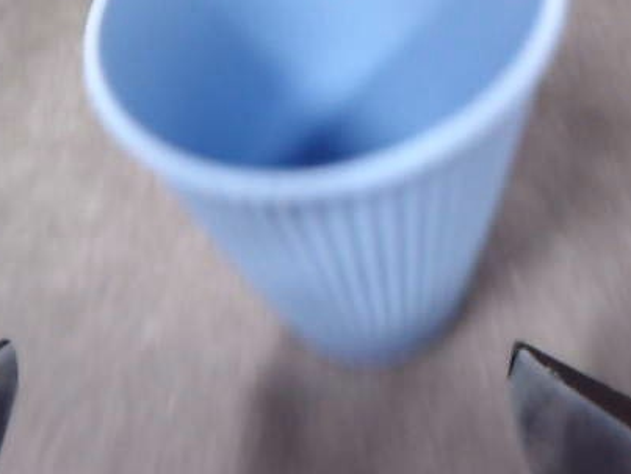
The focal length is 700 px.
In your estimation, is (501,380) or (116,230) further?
(116,230)

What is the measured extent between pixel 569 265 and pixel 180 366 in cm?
11.4

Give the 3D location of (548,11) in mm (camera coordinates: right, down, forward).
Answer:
(36, -35, 111)

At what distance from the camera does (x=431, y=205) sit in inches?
4.55

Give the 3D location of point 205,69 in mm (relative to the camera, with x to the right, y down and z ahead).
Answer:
(-25, -38, 158)

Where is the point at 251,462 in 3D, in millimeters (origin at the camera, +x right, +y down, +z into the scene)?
(-17, 60, 189)

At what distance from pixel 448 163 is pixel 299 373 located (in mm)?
108

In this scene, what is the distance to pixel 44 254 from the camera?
0.232 m

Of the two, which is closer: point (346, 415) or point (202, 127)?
point (202, 127)

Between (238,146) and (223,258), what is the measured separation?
0.057 meters

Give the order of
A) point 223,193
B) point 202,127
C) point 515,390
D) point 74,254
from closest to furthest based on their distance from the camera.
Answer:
1. point 223,193
2. point 515,390
3. point 202,127
4. point 74,254

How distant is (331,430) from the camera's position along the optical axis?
0.190m

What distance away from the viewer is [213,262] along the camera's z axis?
8.70 inches

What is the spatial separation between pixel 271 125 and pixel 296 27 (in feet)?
0.087

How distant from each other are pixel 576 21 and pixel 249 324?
6.01 inches

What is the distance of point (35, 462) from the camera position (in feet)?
0.646

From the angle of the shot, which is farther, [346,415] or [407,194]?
[346,415]

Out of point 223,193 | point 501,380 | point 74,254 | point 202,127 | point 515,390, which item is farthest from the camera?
point 74,254

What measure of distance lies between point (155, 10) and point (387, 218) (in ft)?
0.227

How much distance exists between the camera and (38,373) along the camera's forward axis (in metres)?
0.210

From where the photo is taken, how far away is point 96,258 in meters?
0.228

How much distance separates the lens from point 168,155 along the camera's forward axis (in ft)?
0.355

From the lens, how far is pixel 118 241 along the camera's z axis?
0.230 meters
